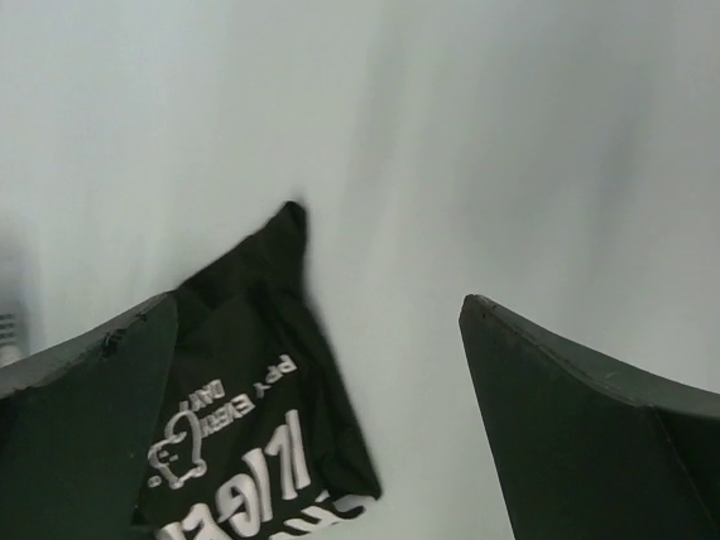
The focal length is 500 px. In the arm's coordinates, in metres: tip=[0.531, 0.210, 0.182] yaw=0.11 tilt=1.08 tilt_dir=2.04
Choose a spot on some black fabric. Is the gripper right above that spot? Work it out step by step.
Black fabric: at (281, 471)
Going straight down, the gripper lands at: (474, 295)
Offset right in the image ≈ -0.124 m
Offset up in the image ≈ -0.115 m
Image right, in the arm's axes = (cos(yaw), sin(yaw)) = (cos(0.11), sin(0.11)) = (0.994, 0.110)
Image up, in the arm's axes = (-sin(yaw), cos(yaw)) = (-0.110, 0.994)
Move = offset right · image right + offset up · image up = -0.124 · (0.994, 0.110) + (-0.115) · (-0.110, 0.994) = (-0.111, -0.128) m
Target = tip + move = (0.531, 0.210) + (-0.111, -0.128) = (0.420, 0.082) m
Length of the move = √((-0.111)² + (-0.128)²) = 0.169 m
Lined up (within 0.02 m)? 0.169 ≥ 0.02, so no
